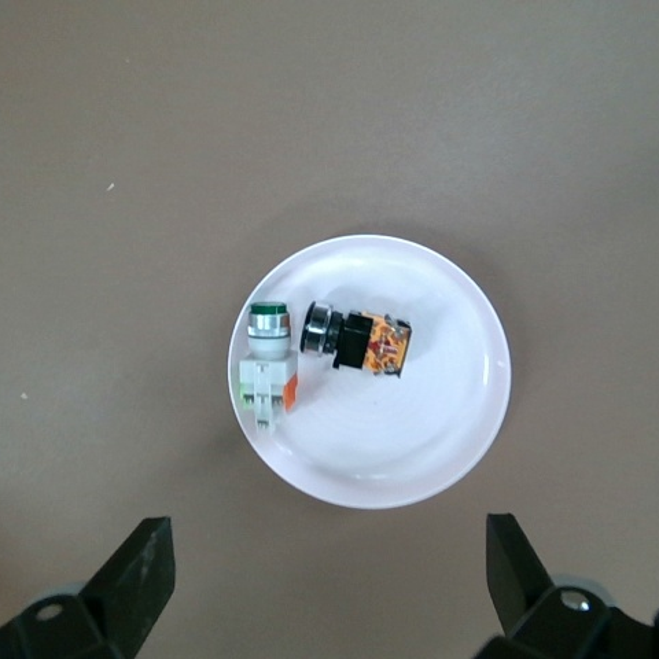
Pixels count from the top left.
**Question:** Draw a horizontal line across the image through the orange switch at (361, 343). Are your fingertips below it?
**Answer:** Yes.

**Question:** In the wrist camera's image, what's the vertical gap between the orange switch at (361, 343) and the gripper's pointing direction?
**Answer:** Shift 3.2 cm up to line up.

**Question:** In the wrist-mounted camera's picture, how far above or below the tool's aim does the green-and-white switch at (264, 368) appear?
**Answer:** A correction of 1.7 cm up.

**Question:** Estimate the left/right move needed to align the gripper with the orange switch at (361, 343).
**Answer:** I'd say 1.1 cm right.

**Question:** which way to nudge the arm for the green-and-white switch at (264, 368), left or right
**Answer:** Left for the green-and-white switch at (264, 368).

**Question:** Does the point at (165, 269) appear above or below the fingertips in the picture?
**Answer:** In the picture, the point at (165, 269) is above the fingertips.

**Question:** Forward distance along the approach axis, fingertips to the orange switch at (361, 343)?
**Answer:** Approx. 17.3 cm.

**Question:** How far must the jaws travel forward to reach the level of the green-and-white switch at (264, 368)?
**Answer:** Around 17.4 cm to go.

